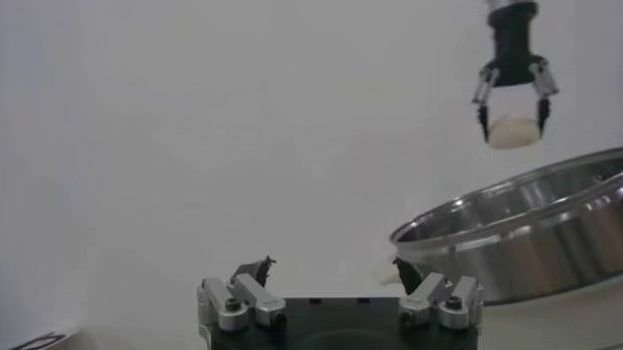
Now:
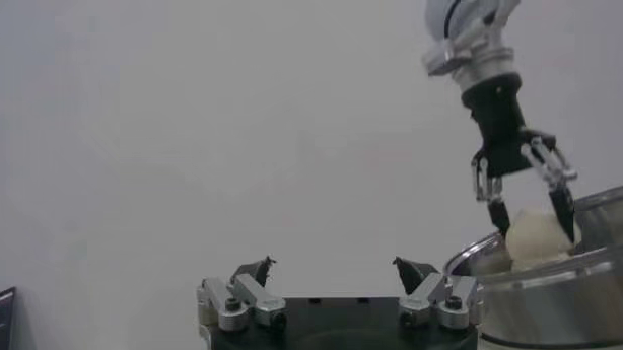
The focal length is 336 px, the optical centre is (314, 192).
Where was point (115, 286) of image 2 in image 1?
[67, 251]
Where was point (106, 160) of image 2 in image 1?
[54, 120]
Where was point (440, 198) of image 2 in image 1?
[397, 170]
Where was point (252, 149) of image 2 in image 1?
[212, 115]
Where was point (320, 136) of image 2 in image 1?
[281, 104]
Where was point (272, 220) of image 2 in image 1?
[231, 188]
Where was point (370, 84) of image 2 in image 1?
[334, 54]
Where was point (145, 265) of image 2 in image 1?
[99, 230]
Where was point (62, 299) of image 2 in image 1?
[8, 264]
